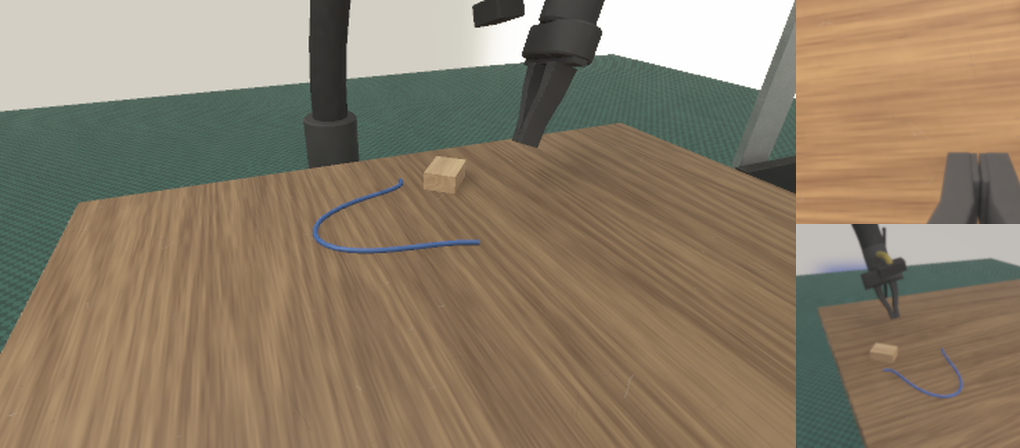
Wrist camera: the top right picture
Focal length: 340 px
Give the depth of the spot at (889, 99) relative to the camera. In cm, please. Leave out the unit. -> 20.6
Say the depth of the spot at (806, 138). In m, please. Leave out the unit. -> 0.228
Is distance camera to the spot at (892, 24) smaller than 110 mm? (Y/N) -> N
